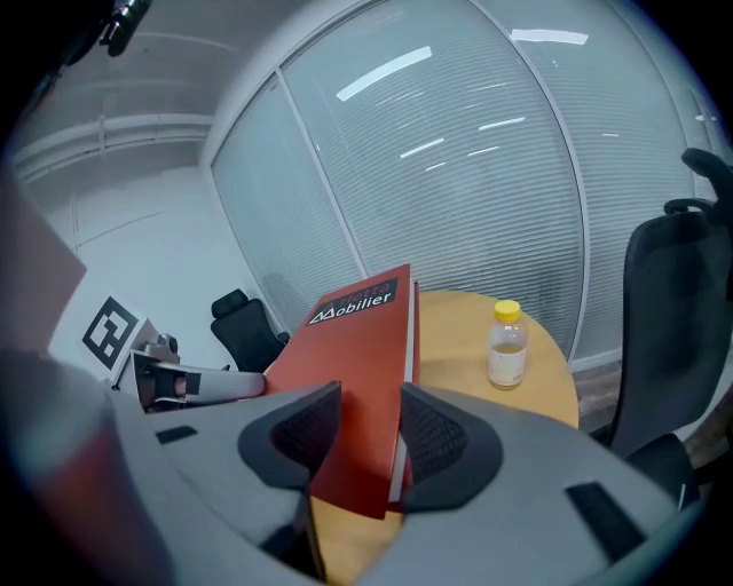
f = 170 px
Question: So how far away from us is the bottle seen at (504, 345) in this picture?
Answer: Roughly 22.4 cm

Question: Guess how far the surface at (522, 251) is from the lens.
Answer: Roughly 57.6 cm

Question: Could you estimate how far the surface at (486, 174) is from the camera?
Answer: Roughly 51.7 cm

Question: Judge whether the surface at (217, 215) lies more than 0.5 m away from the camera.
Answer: Yes

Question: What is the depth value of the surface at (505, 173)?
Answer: Roughly 48.0 cm

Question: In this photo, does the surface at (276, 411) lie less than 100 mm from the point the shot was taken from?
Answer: Yes

